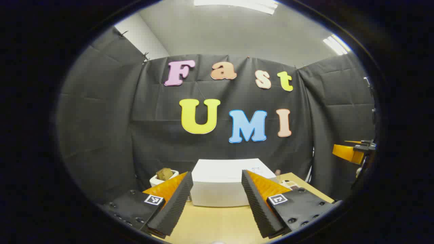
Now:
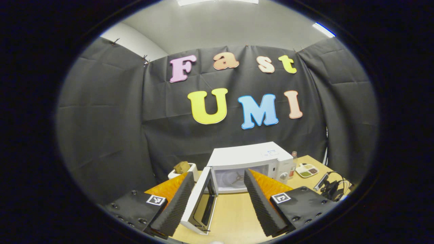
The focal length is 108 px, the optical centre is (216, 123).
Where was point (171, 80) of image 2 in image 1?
[166, 83]
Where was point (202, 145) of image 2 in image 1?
[187, 154]
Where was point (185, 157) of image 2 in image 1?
[169, 163]
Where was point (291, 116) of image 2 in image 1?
[279, 134]
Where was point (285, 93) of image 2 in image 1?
[277, 111]
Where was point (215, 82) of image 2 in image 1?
[209, 92]
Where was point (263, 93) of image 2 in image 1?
[255, 109]
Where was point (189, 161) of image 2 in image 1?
[172, 168]
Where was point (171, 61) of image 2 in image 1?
[170, 63]
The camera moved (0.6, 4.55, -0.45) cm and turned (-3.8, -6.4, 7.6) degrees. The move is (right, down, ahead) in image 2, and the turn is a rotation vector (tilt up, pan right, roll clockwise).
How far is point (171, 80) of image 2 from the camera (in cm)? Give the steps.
Match in image 1: (166, 83)
Lens distortion: too large to triangulate
Depth by eye: about 92.7 cm
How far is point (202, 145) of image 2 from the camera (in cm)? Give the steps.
Match in image 1: (187, 154)
Lens distortion: too large to triangulate
Depth by eye: about 87.4 cm
